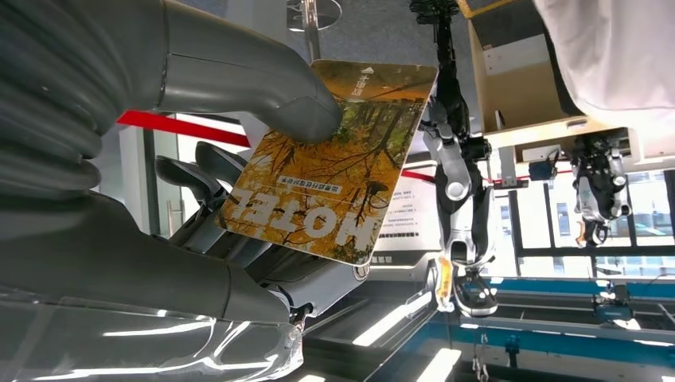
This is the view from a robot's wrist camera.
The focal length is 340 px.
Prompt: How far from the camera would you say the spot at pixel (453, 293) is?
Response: about 1.82 m

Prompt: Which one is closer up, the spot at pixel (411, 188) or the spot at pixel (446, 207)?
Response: the spot at pixel (446, 207)

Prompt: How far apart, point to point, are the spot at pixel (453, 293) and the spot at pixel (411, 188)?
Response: about 6.05 m

